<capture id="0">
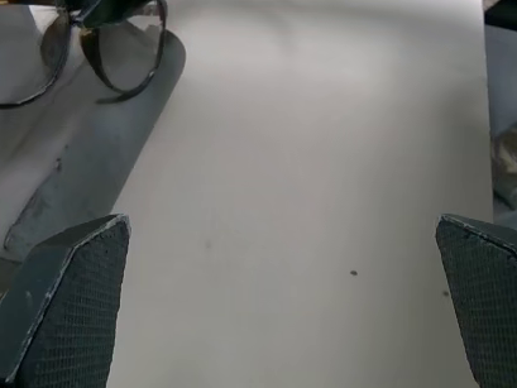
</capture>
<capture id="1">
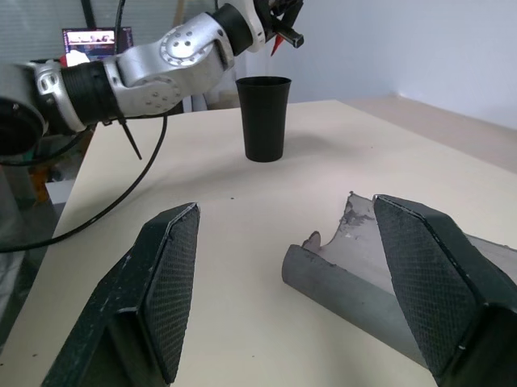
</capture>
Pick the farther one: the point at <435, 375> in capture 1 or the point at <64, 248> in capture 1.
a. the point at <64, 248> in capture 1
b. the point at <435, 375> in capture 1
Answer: a.
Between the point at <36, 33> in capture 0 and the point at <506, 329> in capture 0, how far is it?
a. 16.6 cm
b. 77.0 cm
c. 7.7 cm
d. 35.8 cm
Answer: a.
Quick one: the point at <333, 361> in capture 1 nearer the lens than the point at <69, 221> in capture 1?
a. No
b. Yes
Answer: b.
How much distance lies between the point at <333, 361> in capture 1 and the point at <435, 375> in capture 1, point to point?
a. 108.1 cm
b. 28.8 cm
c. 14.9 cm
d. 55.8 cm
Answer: c.
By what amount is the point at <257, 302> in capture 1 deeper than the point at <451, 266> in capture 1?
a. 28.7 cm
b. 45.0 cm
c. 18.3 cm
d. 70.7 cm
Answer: c.
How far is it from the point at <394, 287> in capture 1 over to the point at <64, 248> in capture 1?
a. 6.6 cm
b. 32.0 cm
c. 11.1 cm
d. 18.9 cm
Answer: b.
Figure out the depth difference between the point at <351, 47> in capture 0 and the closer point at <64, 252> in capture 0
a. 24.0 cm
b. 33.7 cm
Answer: a.
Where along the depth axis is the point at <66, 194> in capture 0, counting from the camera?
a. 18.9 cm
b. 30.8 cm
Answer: a.
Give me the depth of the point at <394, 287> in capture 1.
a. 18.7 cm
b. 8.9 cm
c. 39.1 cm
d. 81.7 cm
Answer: b.
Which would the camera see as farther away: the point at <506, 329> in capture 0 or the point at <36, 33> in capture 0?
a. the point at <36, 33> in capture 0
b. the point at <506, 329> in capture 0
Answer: a.
